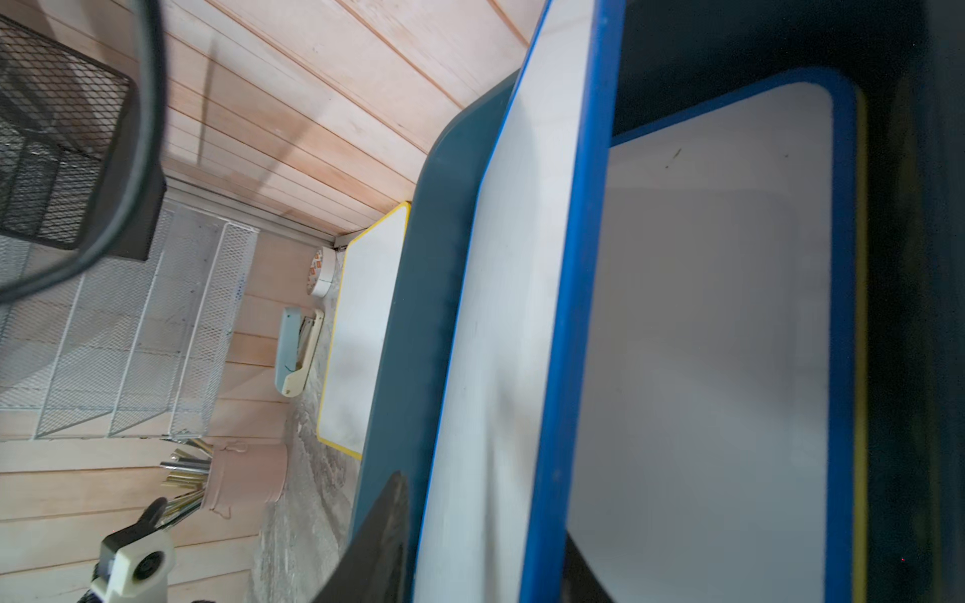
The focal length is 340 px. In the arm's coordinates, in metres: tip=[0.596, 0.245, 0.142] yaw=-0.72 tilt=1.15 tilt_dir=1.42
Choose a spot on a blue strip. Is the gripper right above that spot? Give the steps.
Blue strip: pixel (839, 558)
Going straight down, the gripper lands at: (648, 477)
Error right in the image ≈ 0.058 m
Error up in the image ≈ -0.019 m
Image right, in the arm's axes = (cos(yaw), sin(yaw)) = (cos(-0.72), sin(-0.72)) = (0.752, -0.659)
Image up, in the arm's axes = (-sin(yaw), cos(yaw)) = (0.659, 0.752)
Move = error right · image right + error up · image up = 0.058 · (0.752, -0.659) + (-0.019) · (0.659, 0.752) = (0.031, -0.053) m
Goal = tip + move = (0.596, 0.245) + (0.031, -0.053) = (0.627, 0.192) m
Length of the move = √(0.031² + (-0.053)²) = 0.061 m
Lined up (within 0.02 m)? 0.061 ≥ 0.02, so no
